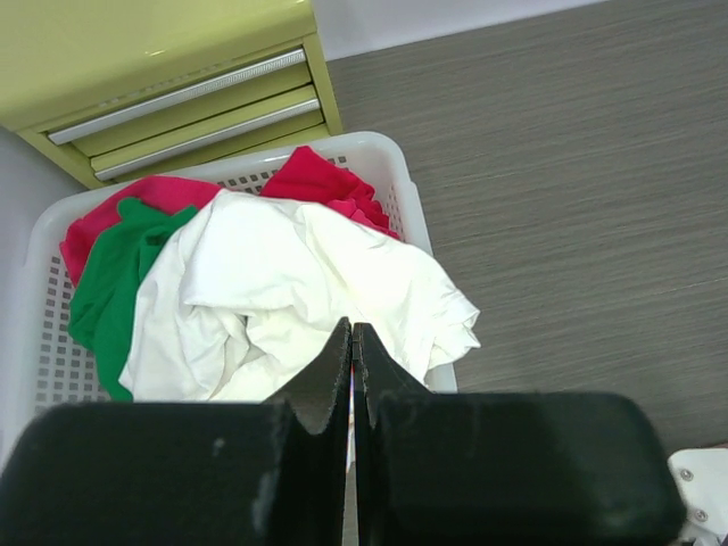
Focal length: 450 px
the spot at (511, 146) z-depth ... 19.3 in
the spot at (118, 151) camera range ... 17.6 in
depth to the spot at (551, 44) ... 21.0 in
